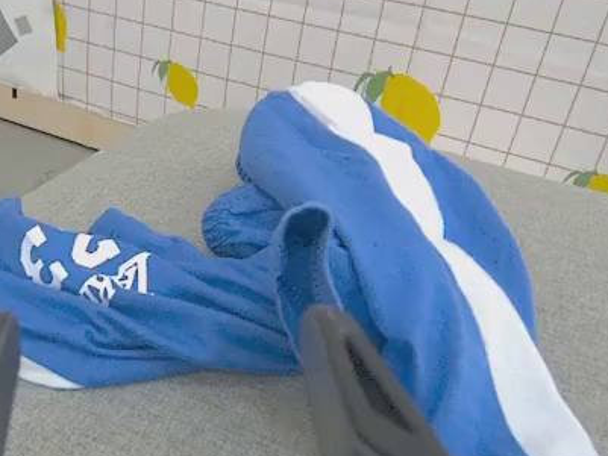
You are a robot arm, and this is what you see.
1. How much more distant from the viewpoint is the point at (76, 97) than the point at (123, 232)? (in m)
0.872 meters.
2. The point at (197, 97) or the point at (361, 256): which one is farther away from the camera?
The point at (197, 97).
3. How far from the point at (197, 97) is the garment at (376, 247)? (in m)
0.886 meters.
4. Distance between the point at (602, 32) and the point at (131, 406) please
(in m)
0.812 meters.
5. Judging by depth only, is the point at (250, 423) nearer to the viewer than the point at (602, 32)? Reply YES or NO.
YES.
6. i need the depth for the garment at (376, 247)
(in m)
0.269 meters.
